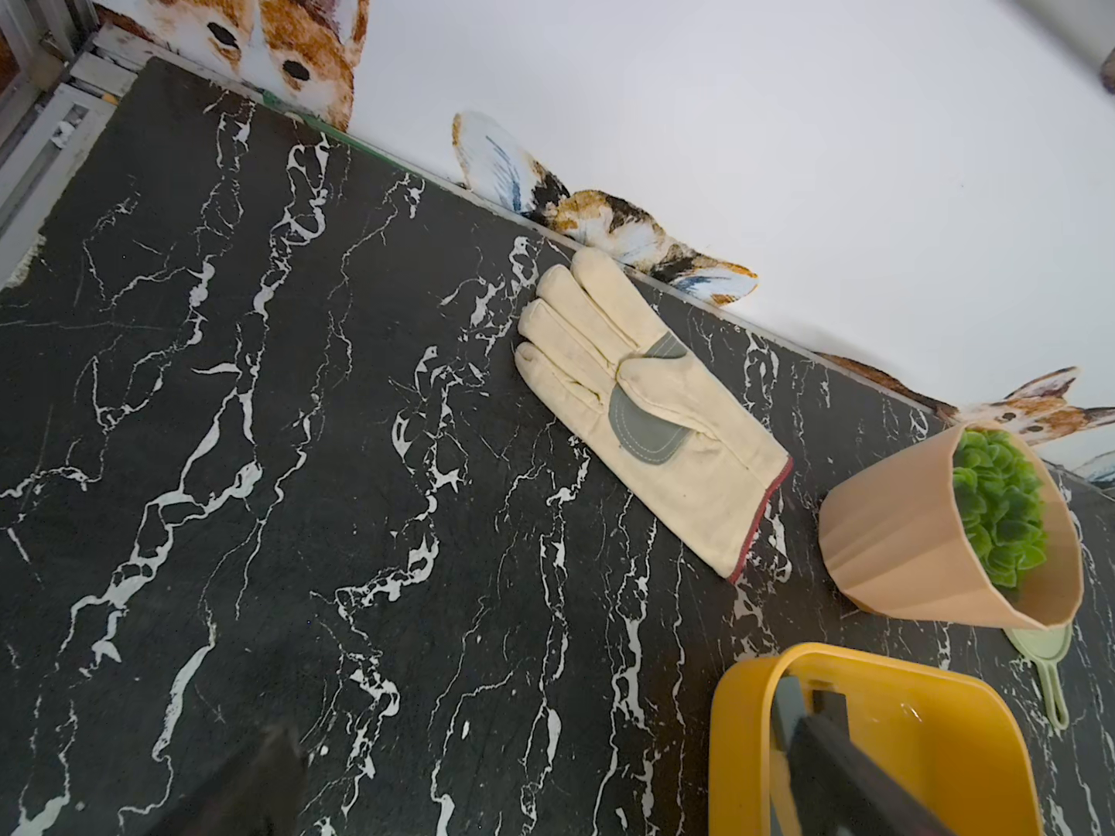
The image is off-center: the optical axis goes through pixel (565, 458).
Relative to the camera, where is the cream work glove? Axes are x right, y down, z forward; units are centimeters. [4.1, -6.3, 39.6]
